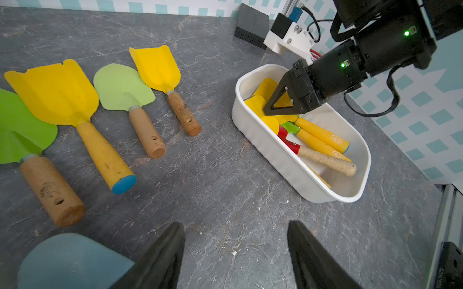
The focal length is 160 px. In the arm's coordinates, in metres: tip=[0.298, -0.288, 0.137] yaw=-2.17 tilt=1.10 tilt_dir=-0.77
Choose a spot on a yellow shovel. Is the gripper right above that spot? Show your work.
Yellow shovel: pixel (155, 61)
Going straight down, the gripper lands at: (201, 244)
Offset right in the picture ~ -0.116 m
Offset up in the picture ~ 0.259 m
Picture right, in the arm's axes = (cos(yaw), sin(yaw)) = (cos(-2.17), sin(-2.17)) = (-0.564, -0.826)
Picture up, in the arm's axes = (-sin(yaw), cos(yaw)) = (0.826, -0.564)
Move = offset right * picture right + offset up * picture up = -0.116 * (-0.564, -0.826) + 0.259 * (0.826, -0.564) = (0.279, -0.050) m
Goal = tip + move = (0.298, -0.288) + (0.279, -0.050) = (0.577, -0.338) m
Distance to move = sqrt(0.279**2 + (-0.050)**2) = 0.283 m
Lined up (within 0.02 m)? 0.283 >= 0.02, so no
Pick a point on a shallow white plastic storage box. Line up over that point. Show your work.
Shallow white plastic storage box: pixel (346, 191)
Going straight down, the gripper lands at: (201, 244)
Offset right in the picture ~ 0.214 m
Offset up in the picture ~ 0.069 m
Picture right, in the arm's axes = (cos(yaw), sin(yaw)) = (cos(-2.17), sin(-2.17)) = (-0.564, -0.826)
Picture up, in the arm's axes = (-sin(yaw), cos(yaw)) = (0.826, -0.564)
Move = offset right * picture right + offset up * picture up = 0.214 * (-0.564, -0.826) + 0.069 * (0.826, -0.564) = (-0.064, -0.216) m
Goal = tip + move = (0.298, -0.288) + (-0.064, -0.216) = (0.234, -0.504) m
Distance to move = sqrt((-0.064)**2 + (-0.216)**2) = 0.225 m
Lined up before moving (within 0.02 m)? 0.225 >= 0.02, so no
